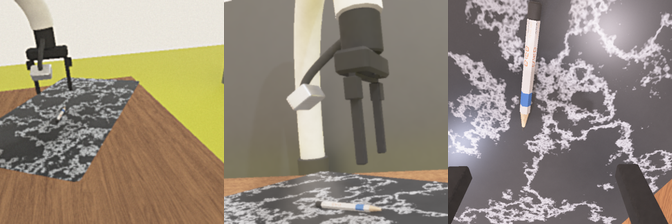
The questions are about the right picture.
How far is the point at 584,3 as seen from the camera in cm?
13.7

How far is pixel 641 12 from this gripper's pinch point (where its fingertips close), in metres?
0.13

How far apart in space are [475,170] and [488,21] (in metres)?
0.17

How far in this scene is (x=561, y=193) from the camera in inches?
9.71

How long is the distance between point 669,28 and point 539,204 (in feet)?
0.82

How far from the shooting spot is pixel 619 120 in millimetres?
189

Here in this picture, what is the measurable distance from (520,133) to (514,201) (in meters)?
0.12

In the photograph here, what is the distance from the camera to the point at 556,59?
15.7 cm

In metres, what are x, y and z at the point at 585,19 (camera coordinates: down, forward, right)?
(-0.070, 0.142, 0.019)

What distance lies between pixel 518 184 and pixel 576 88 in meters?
0.15

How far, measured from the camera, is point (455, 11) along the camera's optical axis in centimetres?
13.8

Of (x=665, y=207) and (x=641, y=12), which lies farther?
(x=665, y=207)

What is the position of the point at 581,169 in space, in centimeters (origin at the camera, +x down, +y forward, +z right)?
(6.8, 22.4, 2.6)

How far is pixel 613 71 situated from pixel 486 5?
11.3cm

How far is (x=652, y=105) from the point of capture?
0.593 feet

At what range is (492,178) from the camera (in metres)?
0.23

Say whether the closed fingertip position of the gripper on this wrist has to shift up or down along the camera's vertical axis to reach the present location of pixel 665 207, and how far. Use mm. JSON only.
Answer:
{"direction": "down", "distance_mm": 93}

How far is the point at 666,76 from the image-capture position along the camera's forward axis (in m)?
0.17

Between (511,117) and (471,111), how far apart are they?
39 millimetres

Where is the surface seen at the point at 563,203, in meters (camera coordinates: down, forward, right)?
(0.126, 0.259, 0.004)

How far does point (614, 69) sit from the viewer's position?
0.16 meters
